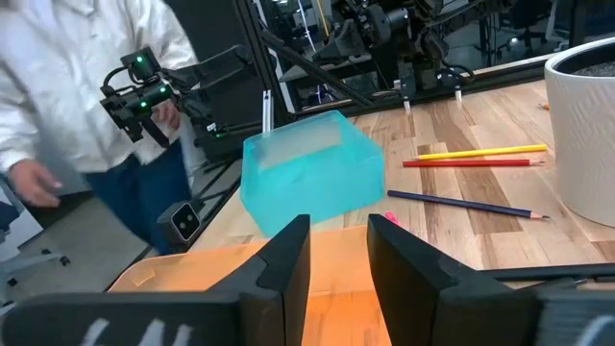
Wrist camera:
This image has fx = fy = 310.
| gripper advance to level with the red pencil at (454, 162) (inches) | 12 |
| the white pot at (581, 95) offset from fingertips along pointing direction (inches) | 6 |
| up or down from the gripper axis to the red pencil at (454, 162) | down |
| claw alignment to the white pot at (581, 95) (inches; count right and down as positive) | 8, -1 |
